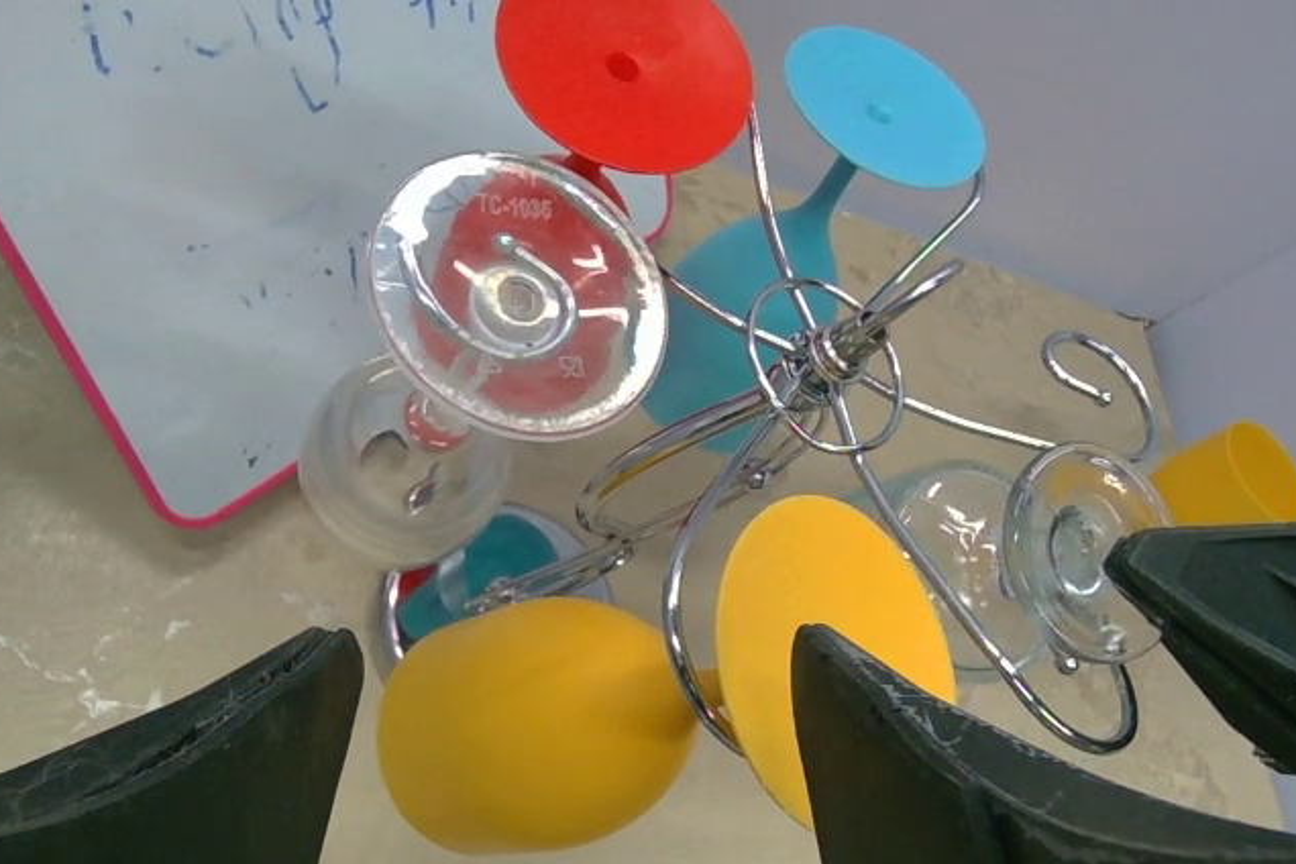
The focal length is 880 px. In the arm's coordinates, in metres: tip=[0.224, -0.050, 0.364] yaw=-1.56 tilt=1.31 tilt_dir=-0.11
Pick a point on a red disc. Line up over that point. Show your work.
Red disc: pixel (626, 70)
Spot straight below the gripper: (388, 775)
Error right in the picture ~ 0.018 m
Error up in the picture ~ 0.170 m
Picture right, in the arm's axes = (cos(yaw), sin(yaw)) = (cos(-1.56), sin(-1.56)) = (0.011, -1.000)
Picture up, in the arm's axes = (-sin(yaw), cos(yaw)) = (1.000, 0.011)
Move = error right * picture right + error up * picture up = 0.018 * (0.011, -1.000) + 0.170 * (1.000, 0.011) = (0.170, -0.016) m
Goal = tip + move = (0.224, -0.050) + (0.170, -0.016) = (0.394, -0.066) m
Length of the move = sqrt(0.170**2 + (-0.016)**2) = 0.171 m
Lined up before moving (within 0.02 m)? 0.171 >= 0.02, so no
